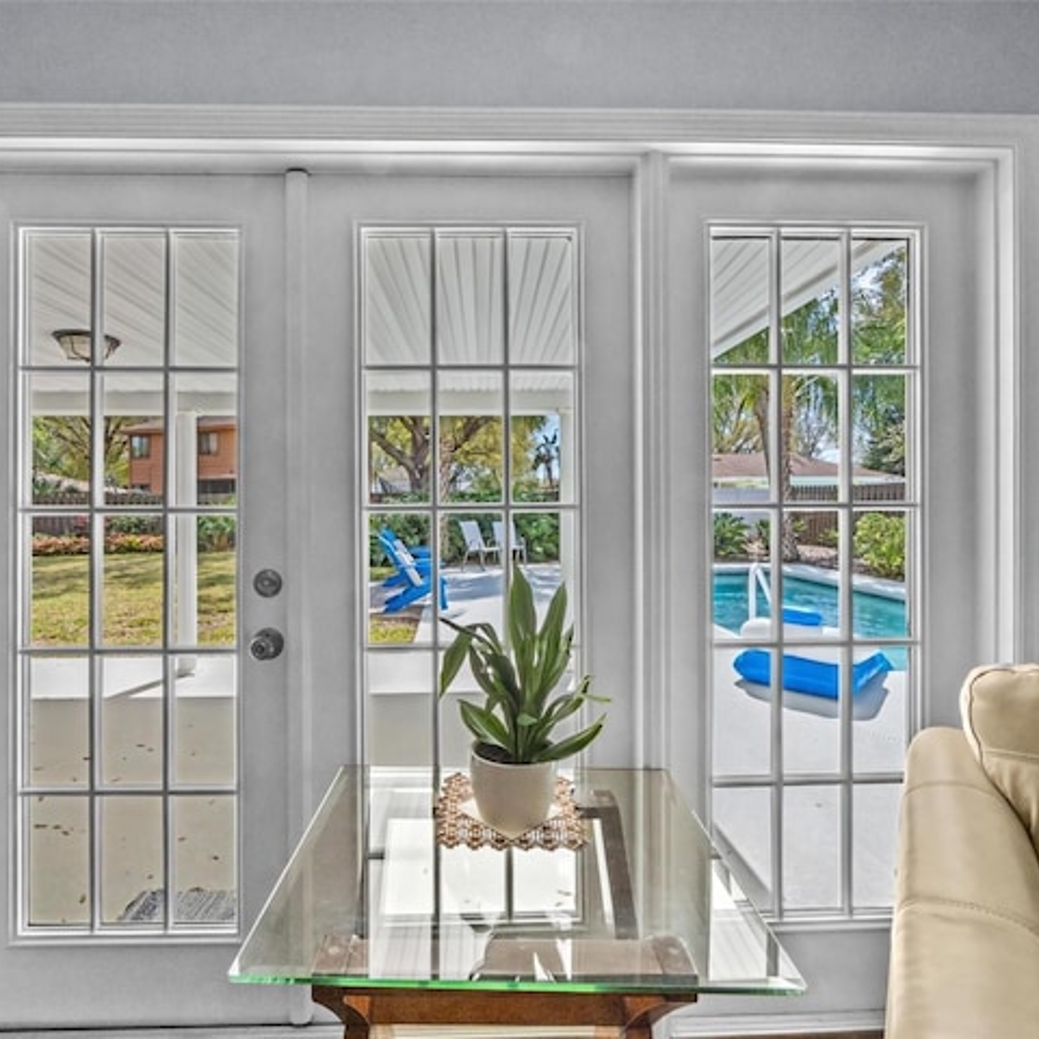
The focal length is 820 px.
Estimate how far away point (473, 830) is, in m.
1.439
